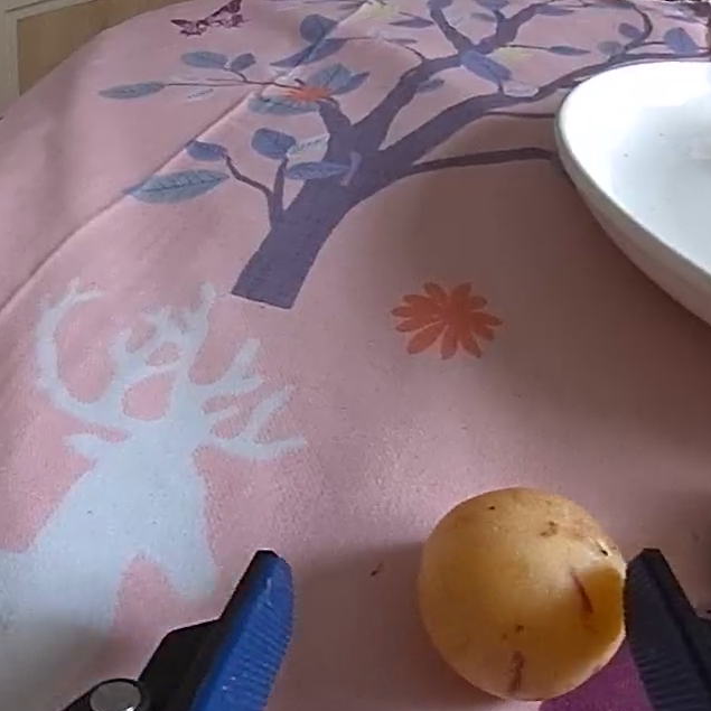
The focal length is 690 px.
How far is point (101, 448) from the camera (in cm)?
16.8
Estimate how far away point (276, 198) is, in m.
0.259
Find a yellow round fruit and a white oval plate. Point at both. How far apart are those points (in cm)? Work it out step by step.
Yellow round fruit: pixel (522, 608), depth ≈ 11.3 cm
White oval plate: pixel (701, 186), depth ≈ 26.8 cm
Offset in the image plane ≈ 15.4 cm
Depth offset = 26.8 − 11.3 = 15.5 cm
Distance = √(offset in the image plane² + depth offset²) = √(15.4² + 15.5²) = 21.8 cm
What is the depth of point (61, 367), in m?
0.186
